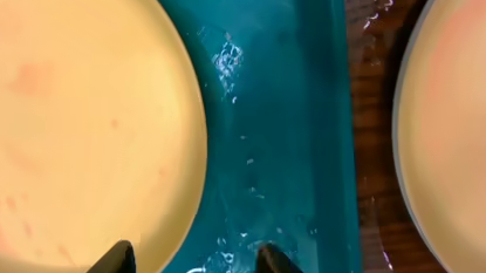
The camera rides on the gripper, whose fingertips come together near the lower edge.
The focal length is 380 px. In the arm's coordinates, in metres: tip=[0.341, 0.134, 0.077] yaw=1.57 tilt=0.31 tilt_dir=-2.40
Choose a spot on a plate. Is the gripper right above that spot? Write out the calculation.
Plate: pixel (27, 102)
Going straight down, the gripper lands at: (232, 163)
Gap right in the picture ≈ -0.102 m
Gap up in the picture ≈ 0.026 m
Picture right, in the arm's axes = (cos(yaw), sin(yaw)) = (cos(1.57), sin(1.57)) = (0.001, 1.000)
Picture up, in the arm's axes = (-sin(yaw), cos(yaw)) = (-1.000, 0.001)
Move = gap right × picture right + gap up × picture up = -0.102 × (0.001, 1.000) + 0.026 × (-1.000, 0.001) = (-0.026, -0.102) m
Target = tip + move = (0.341, 0.134) + (-0.026, -0.102) = (0.315, 0.032) m
Length of the move = √((-0.026)² + (-0.102)²) = 0.105 m
Lined up (within 0.02 m)? 0.105 ≥ 0.02, so no
